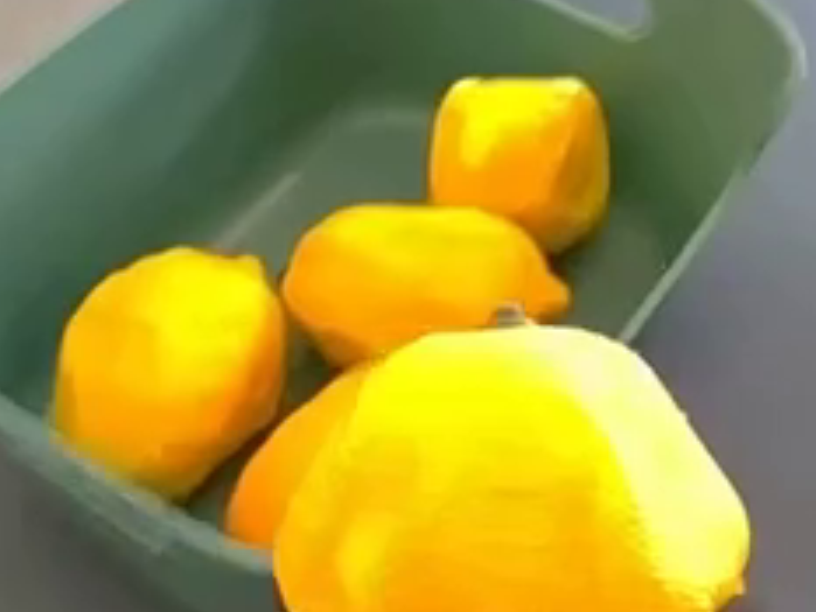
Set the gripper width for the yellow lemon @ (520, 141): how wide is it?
~4.9 cm
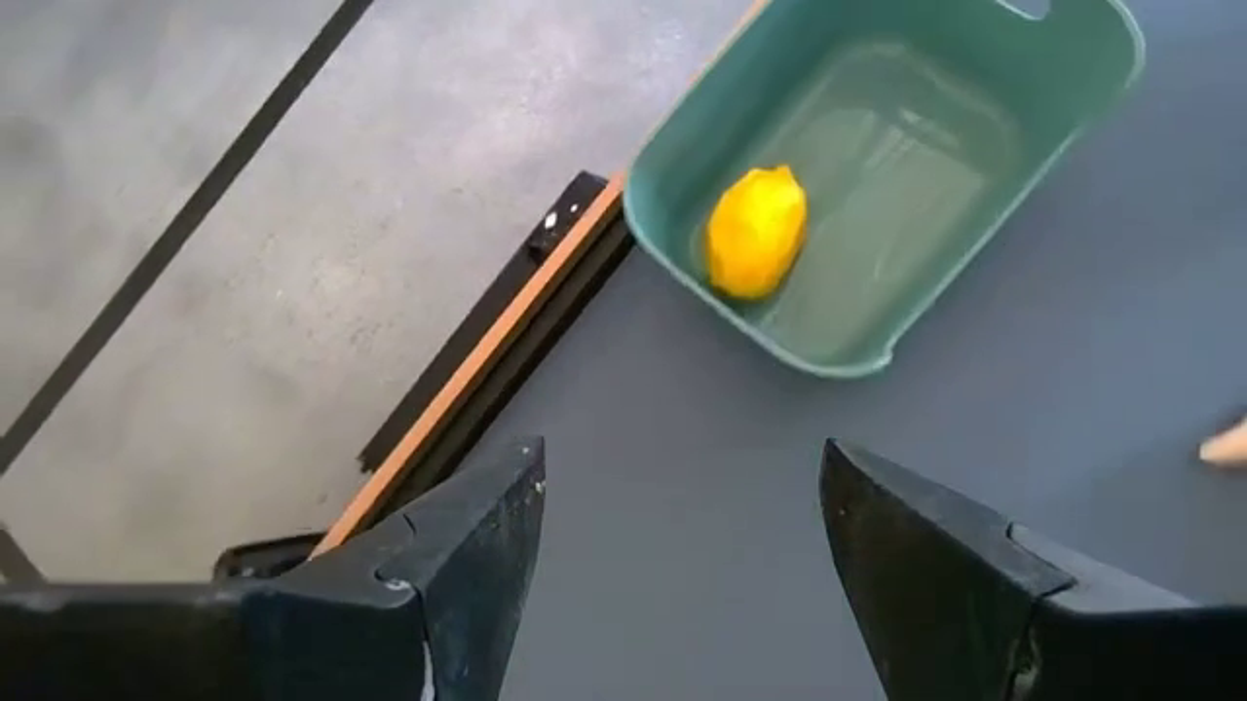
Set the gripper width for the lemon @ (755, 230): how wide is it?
~4.8 cm
